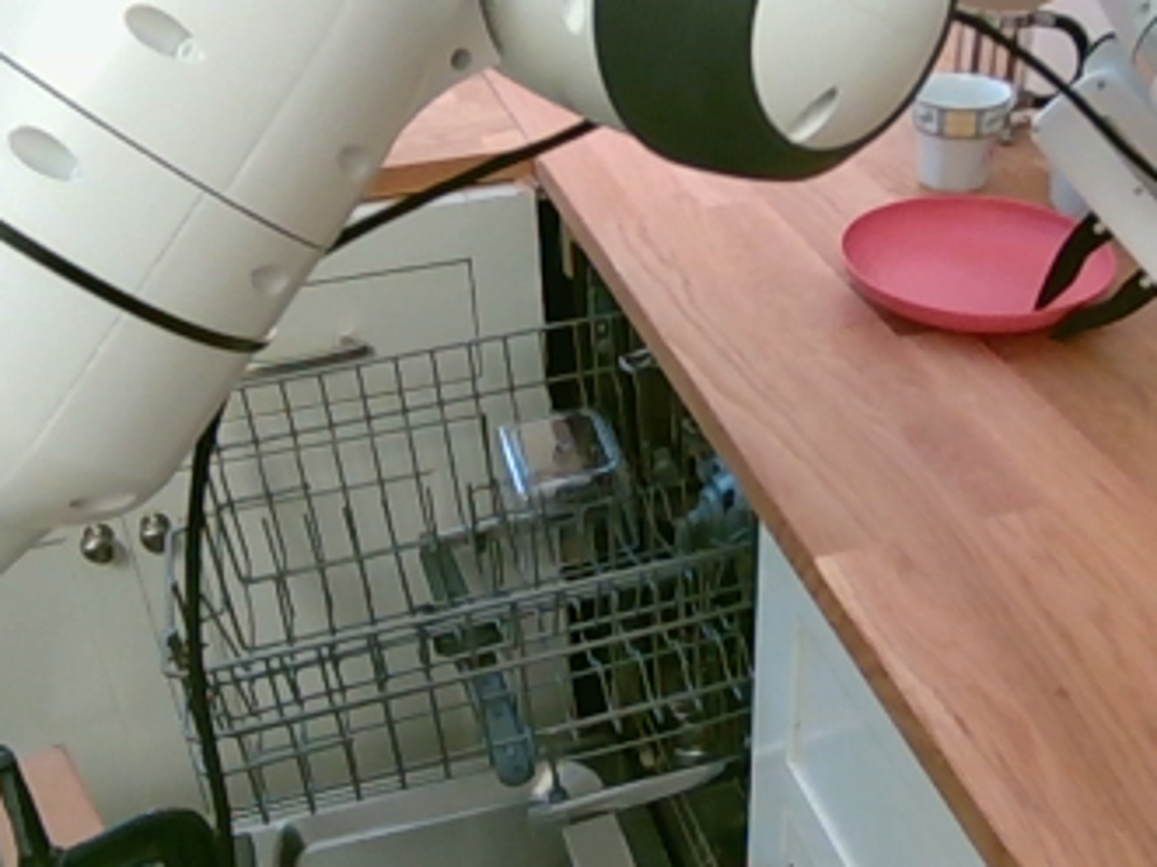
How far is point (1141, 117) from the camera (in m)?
0.785
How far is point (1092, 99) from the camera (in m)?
0.803
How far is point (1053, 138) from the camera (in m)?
0.833
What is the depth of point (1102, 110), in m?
0.801
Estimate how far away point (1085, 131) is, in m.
0.815
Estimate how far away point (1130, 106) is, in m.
0.787
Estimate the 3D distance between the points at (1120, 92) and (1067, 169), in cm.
6.1
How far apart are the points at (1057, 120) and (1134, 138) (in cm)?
5.2
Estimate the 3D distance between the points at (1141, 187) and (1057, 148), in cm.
6.0
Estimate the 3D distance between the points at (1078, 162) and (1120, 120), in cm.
4.0
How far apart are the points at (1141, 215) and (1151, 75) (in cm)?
17.1
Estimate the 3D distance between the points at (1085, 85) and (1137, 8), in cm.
15.4
